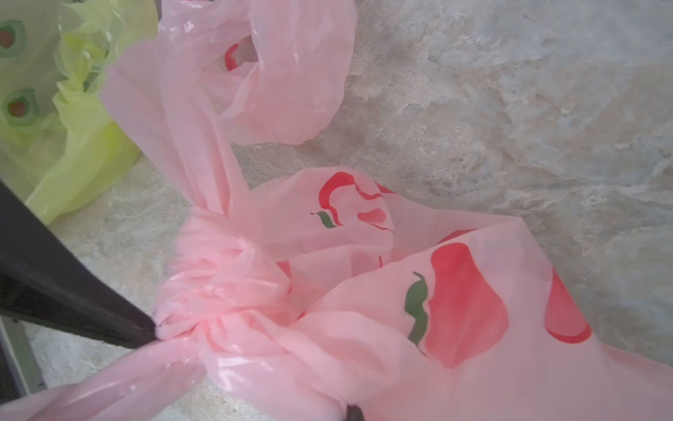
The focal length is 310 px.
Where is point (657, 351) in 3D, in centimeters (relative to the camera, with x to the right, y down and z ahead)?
(23.1, 9.4, 21.1)

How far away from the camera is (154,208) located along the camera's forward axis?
1.230 ft

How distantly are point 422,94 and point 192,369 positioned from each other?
0.33m

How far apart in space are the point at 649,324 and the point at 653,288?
0.03 meters

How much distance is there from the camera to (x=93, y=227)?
1.265 ft

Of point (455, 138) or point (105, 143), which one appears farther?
point (105, 143)

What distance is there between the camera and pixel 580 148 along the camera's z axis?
0.28m

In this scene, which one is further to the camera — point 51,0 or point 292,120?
point 51,0

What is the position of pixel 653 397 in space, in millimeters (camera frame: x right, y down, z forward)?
(197, 108, 179)

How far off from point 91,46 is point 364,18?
32.2 cm

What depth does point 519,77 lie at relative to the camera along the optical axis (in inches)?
12.84

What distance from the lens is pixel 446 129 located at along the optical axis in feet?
1.06

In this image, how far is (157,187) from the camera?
388 mm

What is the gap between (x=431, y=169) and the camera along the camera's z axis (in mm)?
310

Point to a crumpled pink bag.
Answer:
[464, 334]

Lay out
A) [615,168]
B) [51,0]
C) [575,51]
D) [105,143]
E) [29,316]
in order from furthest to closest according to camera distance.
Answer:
1. [51,0]
2. [105,143]
3. [575,51]
4. [615,168]
5. [29,316]

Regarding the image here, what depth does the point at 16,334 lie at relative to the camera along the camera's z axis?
35.0cm

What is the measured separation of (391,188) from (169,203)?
10.15 inches
